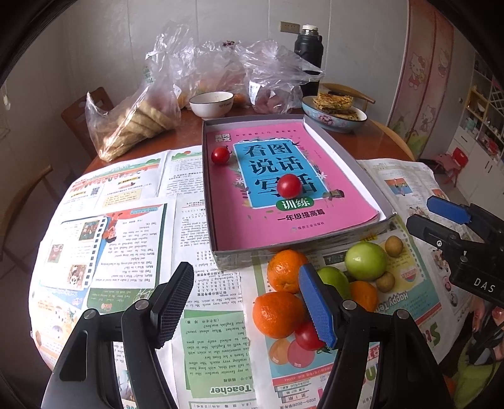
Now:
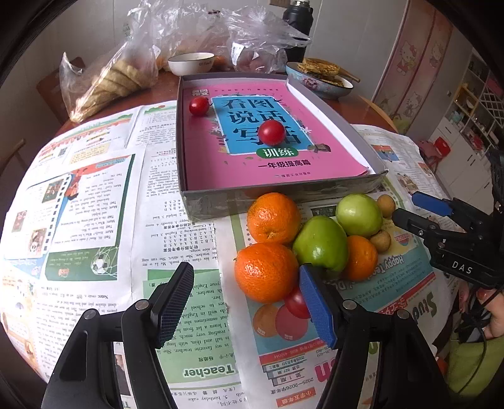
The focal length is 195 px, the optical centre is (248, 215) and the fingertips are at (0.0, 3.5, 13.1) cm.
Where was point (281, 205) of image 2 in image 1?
[294, 262]
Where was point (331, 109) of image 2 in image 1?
[345, 150]
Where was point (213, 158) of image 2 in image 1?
[237, 212]
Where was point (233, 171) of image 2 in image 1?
[256, 226]
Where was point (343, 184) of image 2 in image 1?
[353, 233]
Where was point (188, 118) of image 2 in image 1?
[213, 168]
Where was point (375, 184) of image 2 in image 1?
[385, 224]
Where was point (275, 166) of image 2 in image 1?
[293, 218]
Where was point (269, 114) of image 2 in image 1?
[288, 161]
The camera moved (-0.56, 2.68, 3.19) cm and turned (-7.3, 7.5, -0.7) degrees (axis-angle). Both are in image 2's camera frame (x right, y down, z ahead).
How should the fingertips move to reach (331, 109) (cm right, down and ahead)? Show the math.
Same point in image 1: (345, 150)
Lens distortion: too large to triangulate
Estimated depth ≈ 25.1 cm
Right of the camera ≈ 13.0 cm
Down from the camera ≈ -16.6 cm
Offset = (right, down, depth) - fingertips = (13.0, -16.6, 25.1) - (0.0, 3.5, 13.1) = (13.0, -20.1, 12.0) cm
Between the fingers? no
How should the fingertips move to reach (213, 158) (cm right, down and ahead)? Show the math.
Same point in image 1: (237, 212)
Lens distortion: too large to triangulate
Estimated depth ≈ 19.7 cm
Right of the camera ≈ -3.7 cm
Down from the camera ≈ -6.0 cm
Offset = (right, down, depth) - fingertips = (-3.7, -6.0, 19.7) - (0.0, 3.5, 13.1) = (-3.7, -9.5, 6.6) cm
Between the fingers? no
